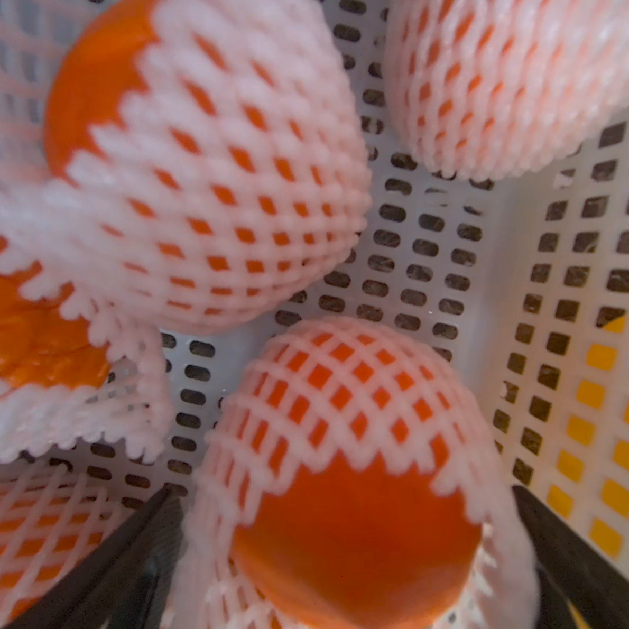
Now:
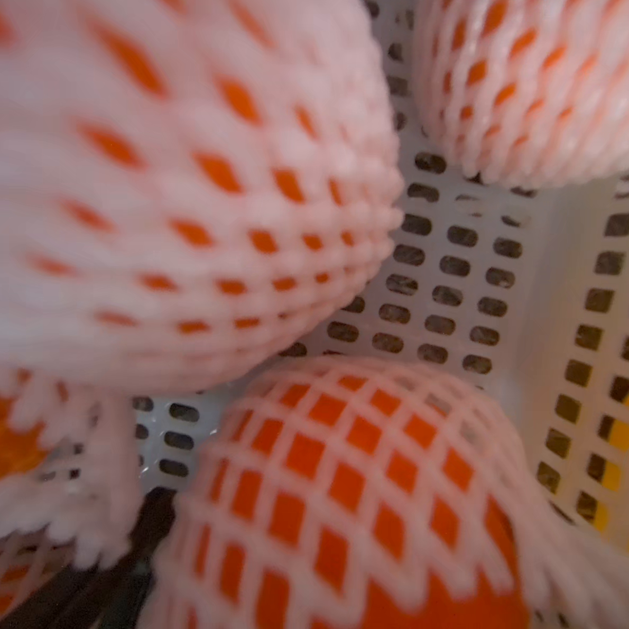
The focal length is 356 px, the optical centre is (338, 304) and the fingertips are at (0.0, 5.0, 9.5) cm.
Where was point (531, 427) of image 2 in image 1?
[489, 381]
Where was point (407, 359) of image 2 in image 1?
[387, 325]
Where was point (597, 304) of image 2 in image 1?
[539, 276]
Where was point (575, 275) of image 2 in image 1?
[523, 254]
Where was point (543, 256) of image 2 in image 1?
[498, 239]
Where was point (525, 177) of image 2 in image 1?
[473, 172]
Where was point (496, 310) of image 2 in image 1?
[461, 285]
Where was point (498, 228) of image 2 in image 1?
[462, 215]
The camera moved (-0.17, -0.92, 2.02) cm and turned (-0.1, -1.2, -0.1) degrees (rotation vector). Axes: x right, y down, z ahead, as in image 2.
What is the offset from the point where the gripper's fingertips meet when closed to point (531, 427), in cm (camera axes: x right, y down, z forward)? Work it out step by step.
In image 1: (489, 381)
Lens distortion: small
Corrected for the turn = (489, 381) rotated by (0.1, 1.2, 0.1) degrees = (498, 381)
Shift in y = 381 - 427 = -46 px
Pixels from centre = 381 - 304 = 77 px
Depth = (focal length * move down - pixels from centre * move ahead) / shift = (356 * (-0.92) - 77 * 2.02) / (-46) = (-327.52 - 155.54) / (-46) = -483.06 / (-46) = 10.5 cm
Right of the camera ≈ 5.7 cm
Down from the camera ≈ 3.4 cm
From the fingertips = (right, down, depth) - fingertips = (5.7, 3.4, 10.5) - (0.0, 5.0, 9.5) = (5.7, -1.6, 1.0) cm
Between the fingers? no
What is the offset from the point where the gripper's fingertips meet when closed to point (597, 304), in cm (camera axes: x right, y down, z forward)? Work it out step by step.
In image 1: (539, 276)
Lens distortion: small
Corrected for the turn = (539, 276) rotated by (0.1, 1.2, 0.1) degrees = (549, 275)
Shift in x = 549 - 597 = -48 px
Pixels from centre = 549 - 338 = 211 px
Depth = (focal length * move right - pixels from centre * move ahead) / shift = (356 * (-0.17) - 211 * 2.02) / (-48) = (-60.52 - 426.22) / (-48) = -486.74 / (-48) = 10.1 cm
Right of the camera = (x - centre x) * depth / focal length = (597 - 338) * 10.1 / 356 = 7.3 cm
Down from the camera = (y - centre y) * depth / focal length = (304 - 304) * 10.1 / 356 = 0.0 cm
From the fingertips = (right, down, depth) - fingertips = (7.3, 0.0, 10.1) - (0.0, 5.0, 9.5) = (7.3, -5.0, 0.6) cm
Between the fingers? no
